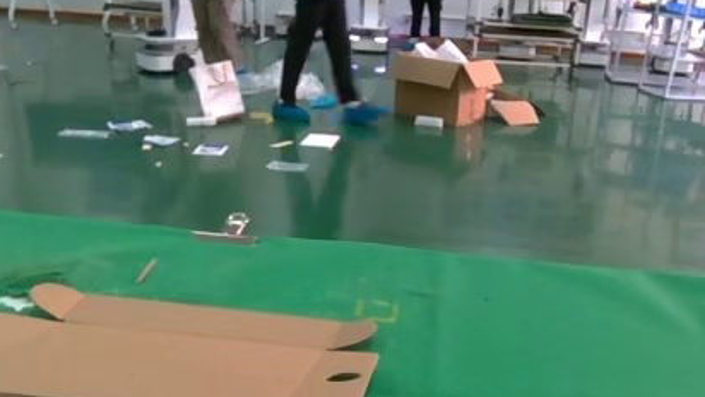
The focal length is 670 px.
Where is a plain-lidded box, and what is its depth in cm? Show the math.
Location: (449, 91)
Opposite edges: (396, 88), (487, 94)
Apparent span = sqrt((487 - 396)^2 + (94 - 88)^2) = 91 px
Actual span: about 55.3 cm
Distance from the camera = focal length * actual span / apparent span = 670 * 55.3 / 91 = 407.2 cm
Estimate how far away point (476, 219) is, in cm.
285.8
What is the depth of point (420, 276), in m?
0.695
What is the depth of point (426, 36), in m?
5.599
